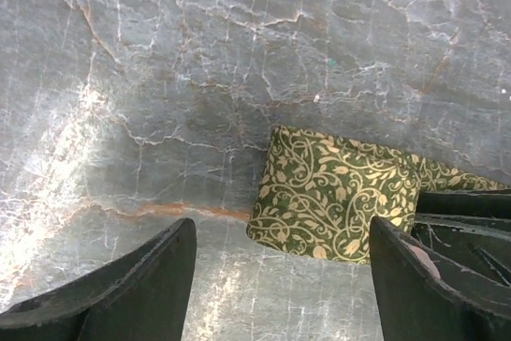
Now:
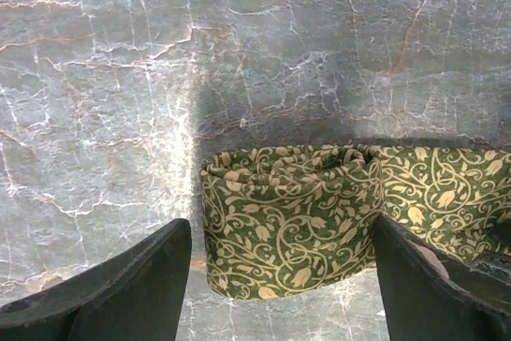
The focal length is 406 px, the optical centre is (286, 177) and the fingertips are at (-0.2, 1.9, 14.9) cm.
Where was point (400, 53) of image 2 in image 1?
[430, 81]
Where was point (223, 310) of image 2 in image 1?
[252, 268]
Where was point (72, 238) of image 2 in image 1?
[130, 166]
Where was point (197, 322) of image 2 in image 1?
[224, 278]
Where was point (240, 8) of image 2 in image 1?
[338, 13]
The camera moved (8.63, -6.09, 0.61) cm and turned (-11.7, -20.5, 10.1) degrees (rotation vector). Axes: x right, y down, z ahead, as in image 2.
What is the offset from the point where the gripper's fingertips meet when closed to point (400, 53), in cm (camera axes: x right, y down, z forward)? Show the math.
Same point in image 1: (430, 81)
Lens distortion: small
With the camera's turn undone = (430, 81) rotated by (11.7, 20.5, -10.1) degrees = (615, -97)
Disparity in x = 615 - 400 = 215 px
Pixels from centre = 615 - 286 = 329 px
Depth = (focal length * move right - pixels from centre * move ahead) / disparity = (406 * 8.63 - 329 * 0.61) / 215 = (3503.78 - 200.69) / 215 = 3303.09 / 215 = 15.4 cm
Right of the camera = (x - centre x) * depth / focal length = (400 - 286) * 15.4 / 406 = 4.3 cm
Down from the camera = (y - centre y) * depth / focal length = (53 - 177) * 15.4 / 406 = -4.7 cm
Offset = (right, down, depth) - fingertips = (4.3, -4.7, 15.4) - (-0.2, 1.9, 14.9) = (4.5, -6.6, 0.5) cm
Is that point where the fingertips would close? no
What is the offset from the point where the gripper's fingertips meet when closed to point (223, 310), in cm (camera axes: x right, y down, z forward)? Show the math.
Same point in image 1: (252, 268)
Lens distortion: small
With the camera's turn undone = (252, 268) rotated by (11.7, 20.5, -10.1) degrees = (409, 177)
Disparity in x = 409 - 223 = 186 px
Pixels from centre = 409 - 286 = 123 px
Depth = (focal length * move right - pixels from centre * move ahead) / disparity = (406 * 8.63 - 123 * 0.61) / 186 = (3503.78 - 75.03) / 186 = 3428.75 / 186 = 18.4 cm
Right of the camera = (x - centre x) * depth / focal length = (223 - 286) * 18.4 / 406 = -2.9 cm
Down from the camera = (y - centre y) * depth / focal length = (310 - 177) * 18.4 / 406 = 6.0 cm
Offset = (right, down, depth) - fingertips = (-2.9, 6.0, 18.4) - (-0.2, 1.9, 14.9) = (-2.7, 4.1, 3.5) cm
Is that point where the fingertips would close? no
